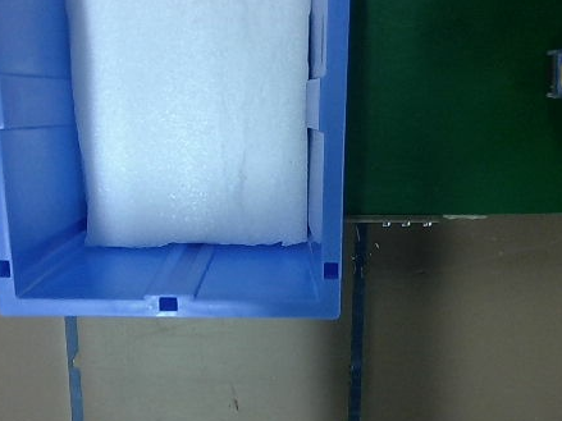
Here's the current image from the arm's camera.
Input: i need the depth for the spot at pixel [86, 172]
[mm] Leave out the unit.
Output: 436
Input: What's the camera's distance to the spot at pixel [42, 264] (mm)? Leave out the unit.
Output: 378
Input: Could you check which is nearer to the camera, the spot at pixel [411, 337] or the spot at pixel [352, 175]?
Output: spot at pixel [352, 175]
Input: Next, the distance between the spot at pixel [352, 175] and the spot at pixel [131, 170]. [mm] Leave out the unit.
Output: 162
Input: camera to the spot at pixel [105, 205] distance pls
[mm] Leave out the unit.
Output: 441
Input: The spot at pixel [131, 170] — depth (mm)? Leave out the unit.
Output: 436
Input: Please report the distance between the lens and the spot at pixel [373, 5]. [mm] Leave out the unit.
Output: 382
